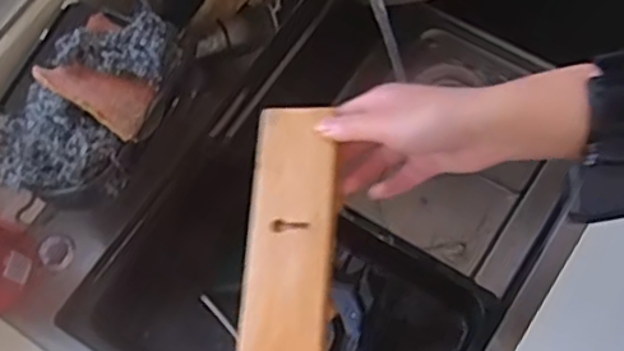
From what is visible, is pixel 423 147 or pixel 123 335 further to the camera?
pixel 123 335

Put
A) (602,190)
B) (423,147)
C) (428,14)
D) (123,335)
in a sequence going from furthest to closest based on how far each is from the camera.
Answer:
1. (428,14)
2. (123,335)
3. (423,147)
4. (602,190)

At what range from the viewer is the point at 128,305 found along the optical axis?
731 millimetres

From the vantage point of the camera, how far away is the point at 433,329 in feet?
2.430

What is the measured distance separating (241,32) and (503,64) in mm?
416

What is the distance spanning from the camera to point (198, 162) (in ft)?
2.519

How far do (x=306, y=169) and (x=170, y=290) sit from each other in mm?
309

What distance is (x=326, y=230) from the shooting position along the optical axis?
0.491m

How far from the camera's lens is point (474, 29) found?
0.983m

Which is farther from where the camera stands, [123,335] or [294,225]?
[123,335]

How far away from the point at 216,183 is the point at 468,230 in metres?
0.315

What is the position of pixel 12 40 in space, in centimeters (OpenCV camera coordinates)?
(-25.2, -11.3, 64.8)

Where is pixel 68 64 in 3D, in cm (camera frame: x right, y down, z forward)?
(-19.3, -8.7, 60.5)

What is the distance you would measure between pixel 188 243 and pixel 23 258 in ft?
0.519

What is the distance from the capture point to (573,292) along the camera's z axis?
54.9cm

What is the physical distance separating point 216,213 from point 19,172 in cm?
23.0

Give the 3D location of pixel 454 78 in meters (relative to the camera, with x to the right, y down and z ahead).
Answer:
(0.197, -0.131, 0.994)

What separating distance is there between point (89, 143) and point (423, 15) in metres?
0.563

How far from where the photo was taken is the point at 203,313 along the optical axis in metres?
0.755

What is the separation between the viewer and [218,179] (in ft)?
2.552

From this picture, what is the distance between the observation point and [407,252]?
0.696 metres

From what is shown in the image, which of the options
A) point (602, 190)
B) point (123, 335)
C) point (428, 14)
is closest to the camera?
point (602, 190)

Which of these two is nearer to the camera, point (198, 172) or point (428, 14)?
point (198, 172)
